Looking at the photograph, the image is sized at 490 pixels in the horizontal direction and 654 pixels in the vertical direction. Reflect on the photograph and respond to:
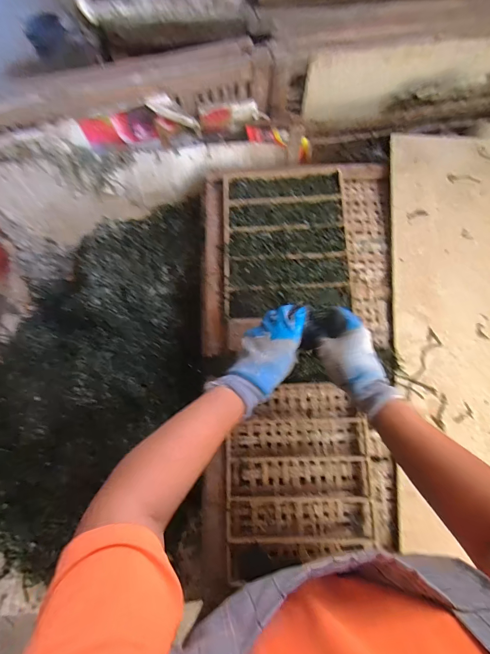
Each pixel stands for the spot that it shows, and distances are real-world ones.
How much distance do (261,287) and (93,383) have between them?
33.3cm

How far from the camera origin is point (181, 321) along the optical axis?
2.293 feet

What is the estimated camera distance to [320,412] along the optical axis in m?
0.567

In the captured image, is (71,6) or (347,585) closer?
(347,585)

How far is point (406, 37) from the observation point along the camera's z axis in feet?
2.179

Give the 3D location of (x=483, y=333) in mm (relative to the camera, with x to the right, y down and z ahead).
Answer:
(425, 12, 582)

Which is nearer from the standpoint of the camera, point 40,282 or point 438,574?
point 438,574

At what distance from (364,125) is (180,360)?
64.0 cm

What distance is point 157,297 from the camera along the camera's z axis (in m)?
0.718

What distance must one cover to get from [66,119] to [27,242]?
0.344m

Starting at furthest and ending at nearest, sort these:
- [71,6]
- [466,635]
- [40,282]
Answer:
[71,6], [40,282], [466,635]

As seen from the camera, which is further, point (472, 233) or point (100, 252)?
point (100, 252)

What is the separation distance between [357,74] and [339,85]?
0.038m

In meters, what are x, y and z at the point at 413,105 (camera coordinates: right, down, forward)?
(0.357, -0.468, 0.693)

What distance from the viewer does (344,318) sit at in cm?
43.6

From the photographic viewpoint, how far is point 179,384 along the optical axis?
649 millimetres

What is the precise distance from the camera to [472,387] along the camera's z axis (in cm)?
56.4

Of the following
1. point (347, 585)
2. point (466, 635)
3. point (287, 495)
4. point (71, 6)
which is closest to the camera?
point (466, 635)

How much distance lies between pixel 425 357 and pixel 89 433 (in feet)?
1.916

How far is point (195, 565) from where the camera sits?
58.5 centimetres

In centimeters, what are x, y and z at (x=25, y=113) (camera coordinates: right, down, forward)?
(-42.7, -41.6, 63.7)

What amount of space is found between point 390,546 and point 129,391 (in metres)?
0.494

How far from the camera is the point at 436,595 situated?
0.220 metres
